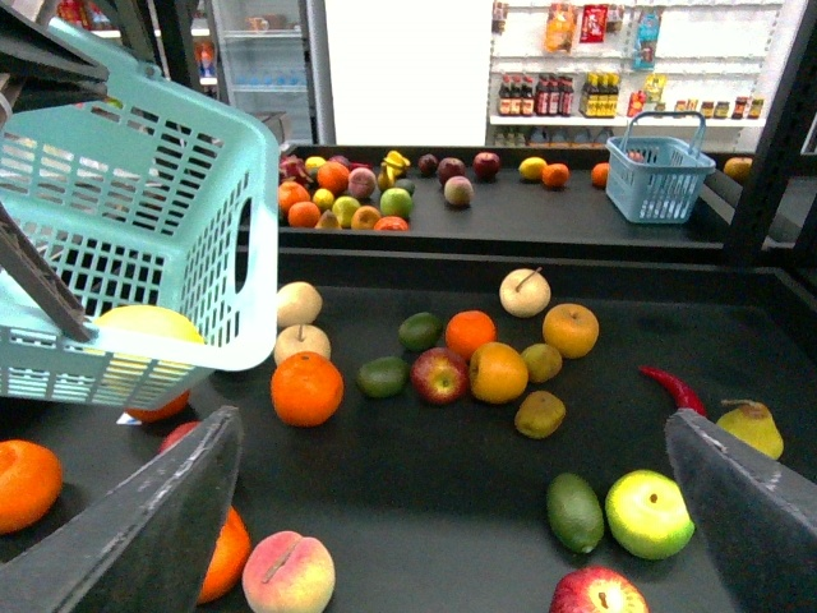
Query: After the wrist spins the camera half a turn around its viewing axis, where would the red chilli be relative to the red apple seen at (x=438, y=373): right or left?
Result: Left.
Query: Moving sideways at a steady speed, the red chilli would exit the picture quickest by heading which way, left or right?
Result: Right.
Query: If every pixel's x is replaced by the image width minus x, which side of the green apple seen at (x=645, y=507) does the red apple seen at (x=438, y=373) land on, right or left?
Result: Right.
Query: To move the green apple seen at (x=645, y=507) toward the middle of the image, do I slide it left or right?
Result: Left.
